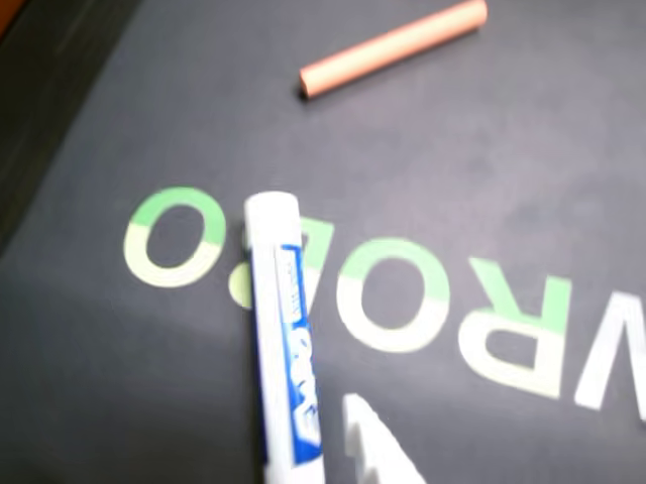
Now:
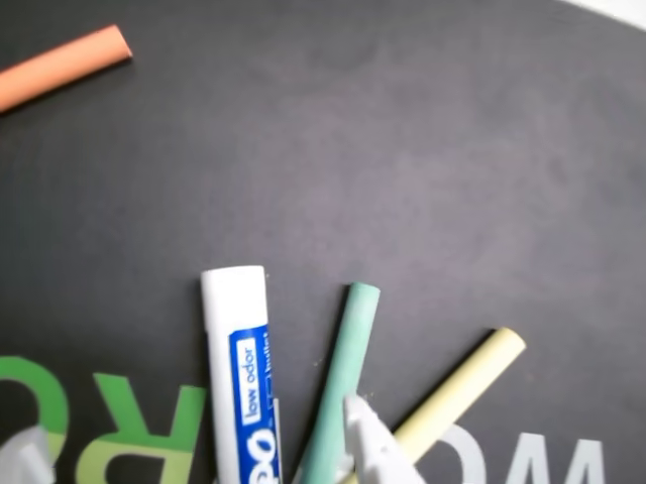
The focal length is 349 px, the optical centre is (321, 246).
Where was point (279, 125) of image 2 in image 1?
[602, 73]
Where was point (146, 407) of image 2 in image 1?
[517, 290]
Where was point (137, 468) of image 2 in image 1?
[513, 344]
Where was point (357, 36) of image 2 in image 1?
out of view
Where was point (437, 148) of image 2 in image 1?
out of view
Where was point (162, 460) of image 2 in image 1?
[535, 339]
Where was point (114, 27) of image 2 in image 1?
[476, 2]
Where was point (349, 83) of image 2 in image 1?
out of view
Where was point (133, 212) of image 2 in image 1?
[490, 136]
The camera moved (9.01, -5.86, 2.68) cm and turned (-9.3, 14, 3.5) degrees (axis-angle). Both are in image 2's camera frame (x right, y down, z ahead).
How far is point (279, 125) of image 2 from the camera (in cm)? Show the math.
Match in image 1: (602, 73)
Lens distortion: small
With the camera's turn undone = (602, 73) rotated by (9.3, -14, -3.5) degrees = (490, 15)
Shift in x = 490 - 279 = 211 px
Pixels from centre = 490 - 321 = 169 px
Depth = (focal length * move right - pixels from centre * move ahead) / shift = (349 * 9.01 - 169 * 2.68) / 211 = (3144.49 - 452.92) / 211 = 2691.57 / 211 = 12.8 cm
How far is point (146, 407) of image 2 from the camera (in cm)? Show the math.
Match in image 1: (517, 290)
Lens distortion: small
With the camera's turn undone = (517, 290) rotated by (9.3, -14, -3.5) degrees = (416, 223)
Shift in x = 416 - 146 = 270 px
Pixels from centre = 416 - 321 = 95 px
Depth = (focal length * move right - pixels from centre * move ahead) / shift = (349 * 9.01 - 95 * 2.68) / 270 = (3144.49 - 254.6) / 270 = 2889.89 / 270 = 10.7 cm
